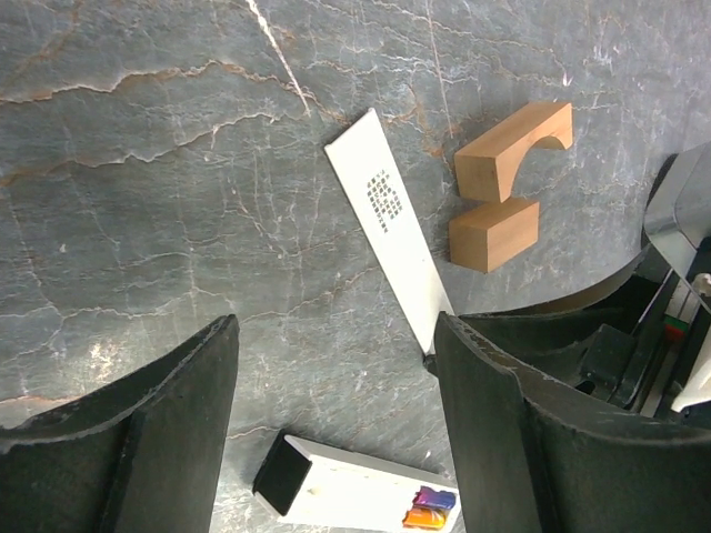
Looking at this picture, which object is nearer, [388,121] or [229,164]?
[229,164]

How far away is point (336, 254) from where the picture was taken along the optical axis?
206mm

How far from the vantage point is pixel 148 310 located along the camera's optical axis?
15.6 cm

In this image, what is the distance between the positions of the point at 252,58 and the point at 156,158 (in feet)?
0.16

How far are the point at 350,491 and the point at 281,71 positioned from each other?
0.18m

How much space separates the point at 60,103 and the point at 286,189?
7.8 cm

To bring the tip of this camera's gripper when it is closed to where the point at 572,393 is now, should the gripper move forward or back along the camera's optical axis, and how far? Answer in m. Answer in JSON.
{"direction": "back", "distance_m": 0.059}

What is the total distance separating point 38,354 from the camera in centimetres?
13.7

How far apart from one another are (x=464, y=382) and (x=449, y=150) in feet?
0.51

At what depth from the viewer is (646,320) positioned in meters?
0.17

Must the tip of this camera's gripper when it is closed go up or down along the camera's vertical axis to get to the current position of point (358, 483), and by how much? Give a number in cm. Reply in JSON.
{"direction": "down", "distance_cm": 7.9}

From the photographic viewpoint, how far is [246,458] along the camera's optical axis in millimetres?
198

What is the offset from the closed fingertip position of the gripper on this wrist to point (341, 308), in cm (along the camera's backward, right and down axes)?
(-6.7, -0.1, -0.1)

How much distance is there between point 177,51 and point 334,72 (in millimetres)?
62

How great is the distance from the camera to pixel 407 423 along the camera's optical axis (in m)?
0.27

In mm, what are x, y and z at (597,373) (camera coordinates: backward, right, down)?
(-161, 81, 36)

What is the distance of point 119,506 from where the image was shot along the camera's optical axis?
0.216 ft

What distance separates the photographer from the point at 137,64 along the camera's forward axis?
137 mm

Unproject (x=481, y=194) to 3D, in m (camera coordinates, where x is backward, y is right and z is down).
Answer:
(-0.245, 0.064, -0.037)

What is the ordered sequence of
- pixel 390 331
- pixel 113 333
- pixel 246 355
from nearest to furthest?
1. pixel 113 333
2. pixel 246 355
3. pixel 390 331

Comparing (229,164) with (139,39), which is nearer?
(139,39)

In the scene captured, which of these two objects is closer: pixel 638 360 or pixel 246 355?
pixel 638 360

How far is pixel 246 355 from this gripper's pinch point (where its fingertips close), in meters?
0.06

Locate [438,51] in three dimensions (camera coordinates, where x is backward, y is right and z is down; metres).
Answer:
(-0.219, 0.038, -0.099)

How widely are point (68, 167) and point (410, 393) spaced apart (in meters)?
0.20

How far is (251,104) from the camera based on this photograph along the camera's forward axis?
0.16 m

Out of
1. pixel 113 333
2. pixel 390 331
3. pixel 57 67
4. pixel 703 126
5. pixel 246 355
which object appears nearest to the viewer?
pixel 57 67
